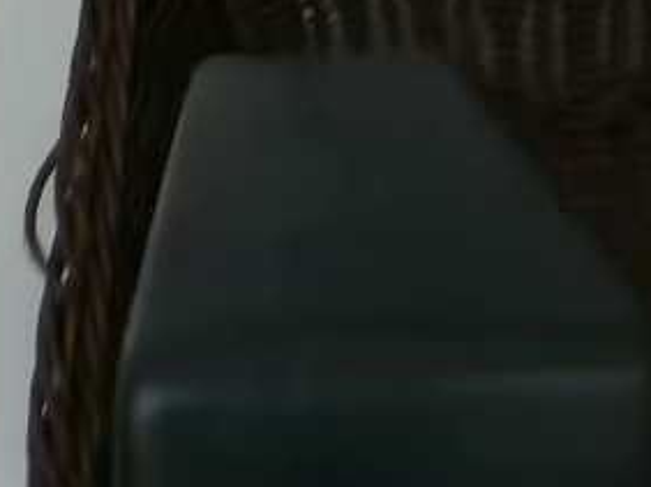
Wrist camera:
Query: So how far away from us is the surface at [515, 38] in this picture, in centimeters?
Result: Approximately 42.5cm.
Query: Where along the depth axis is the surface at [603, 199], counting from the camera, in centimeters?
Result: 42.2cm.
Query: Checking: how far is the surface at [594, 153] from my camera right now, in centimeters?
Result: Looks like 42.7cm.
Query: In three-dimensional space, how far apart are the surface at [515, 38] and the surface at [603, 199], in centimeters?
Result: Looks like 5.6cm.
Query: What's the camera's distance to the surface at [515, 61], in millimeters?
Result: Looks like 431mm.
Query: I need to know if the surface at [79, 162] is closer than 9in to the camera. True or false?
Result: false
